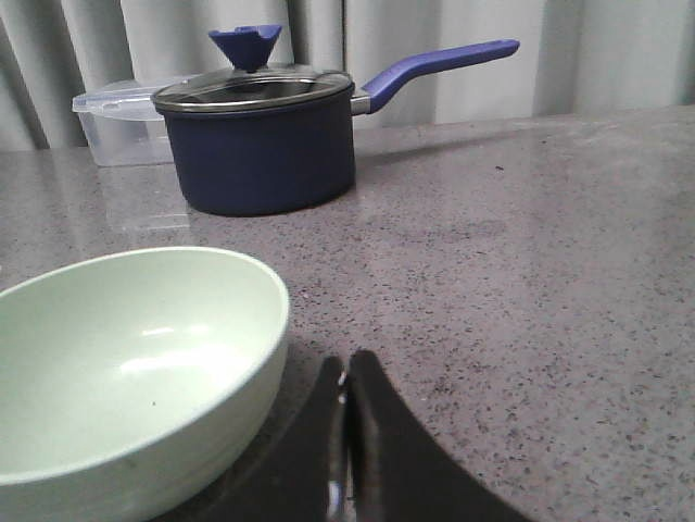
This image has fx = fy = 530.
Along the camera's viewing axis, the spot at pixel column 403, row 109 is 0.652 meters out.
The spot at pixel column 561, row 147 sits 0.528 meters from the camera.
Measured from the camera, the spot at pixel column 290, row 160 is 0.410 meters away.
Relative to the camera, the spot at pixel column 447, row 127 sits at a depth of 0.634 meters.
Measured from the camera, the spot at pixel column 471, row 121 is 0.655 meters away.
